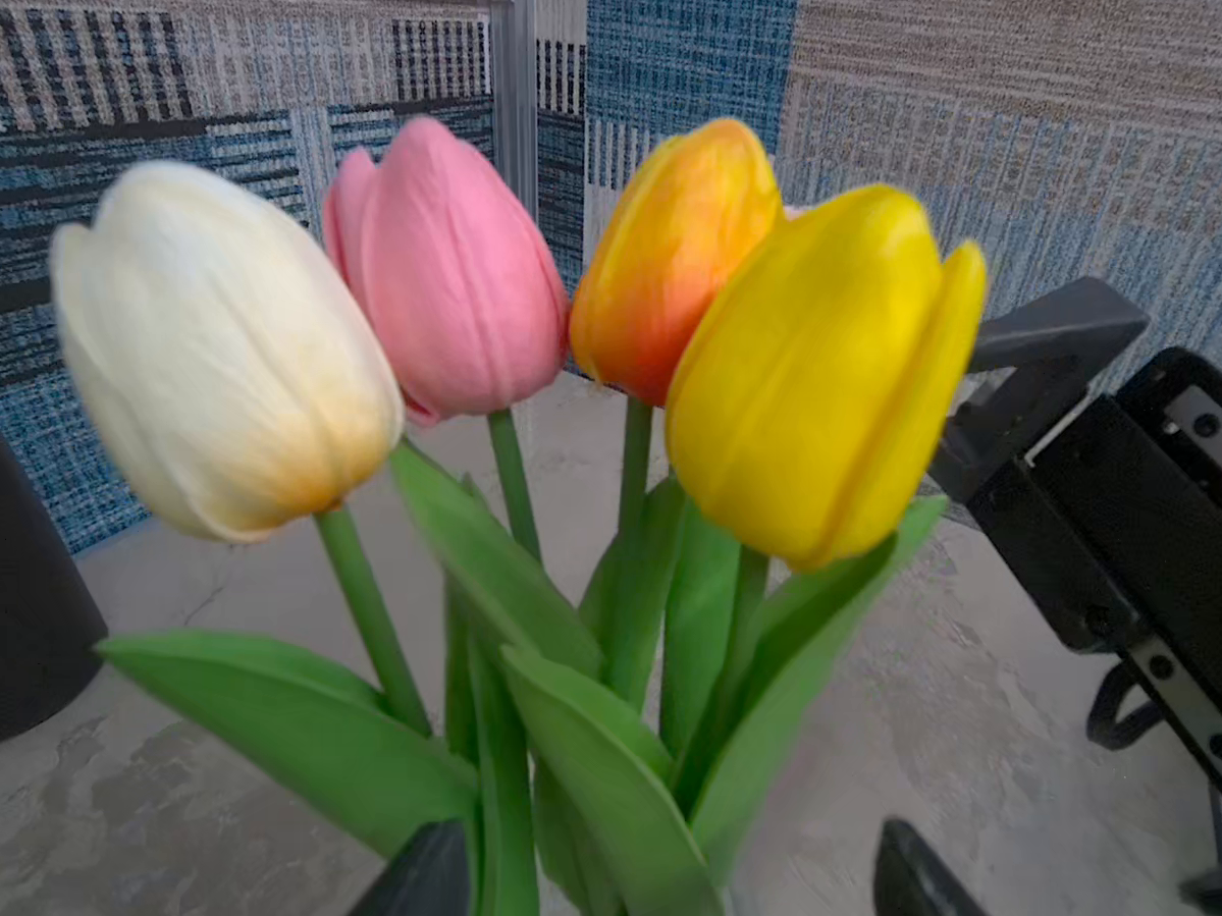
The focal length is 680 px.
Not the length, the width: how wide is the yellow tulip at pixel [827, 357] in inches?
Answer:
Approximately 1.4 inches.
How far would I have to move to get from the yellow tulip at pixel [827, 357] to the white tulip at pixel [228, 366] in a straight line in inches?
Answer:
2.9 inches
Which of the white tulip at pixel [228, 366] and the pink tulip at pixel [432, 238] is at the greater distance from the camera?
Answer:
That would be the pink tulip.
